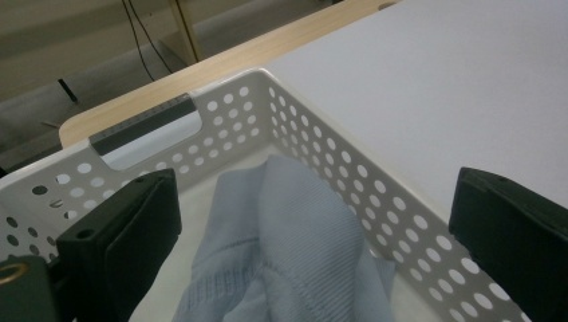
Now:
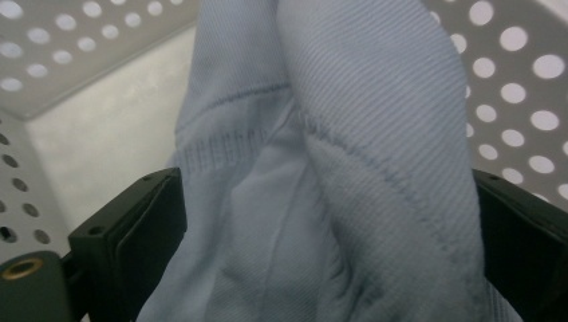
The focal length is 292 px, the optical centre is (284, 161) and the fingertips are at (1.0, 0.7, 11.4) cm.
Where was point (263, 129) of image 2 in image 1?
[253, 267]
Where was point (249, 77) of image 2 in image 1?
[245, 230]
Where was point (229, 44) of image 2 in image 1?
[234, 207]
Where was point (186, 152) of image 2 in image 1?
[198, 284]
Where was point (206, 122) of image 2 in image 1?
[214, 262]
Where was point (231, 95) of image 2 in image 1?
[232, 243]
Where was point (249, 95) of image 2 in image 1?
[245, 243]
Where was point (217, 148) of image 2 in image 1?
[220, 281]
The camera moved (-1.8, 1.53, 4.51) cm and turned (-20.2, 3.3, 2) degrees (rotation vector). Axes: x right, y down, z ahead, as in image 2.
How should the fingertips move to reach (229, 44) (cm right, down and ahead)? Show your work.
Match in image 1: (234, 207)
Lens distortion: small
Corrected for the turn = (234, 207) rotated by (20.2, -3.3, -2) degrees = (216, 105)
Disparity in y = 105 - 44 = 61 px
Pixels from centre = 105 - 161 = -56 px
Depth = (focal length * move down - pixels from centre * move ahead) / disparity = (292 * 1.53 - (-56) * 4.51) / 61 = (446.76 - (-252.56)) / 61 = 699.32 / 61 = 11.5 cm
Right of the camera = (x - centre x) * depth / focal length = (229 - 284) * 11.5 / 292 = -2.2 cm
Down from the camera = (y - centre y) * depth / focal length = (44 - 161) * 11.5 / 292 = -4.6 cm
From the fingertips = (right, down, depth) - fingertips = (-2.2, -4.6, 11.5) - (1.0, 0.7, 11.4) = (-3.2, -5.3, 0.1) cm
Between the fingers? no
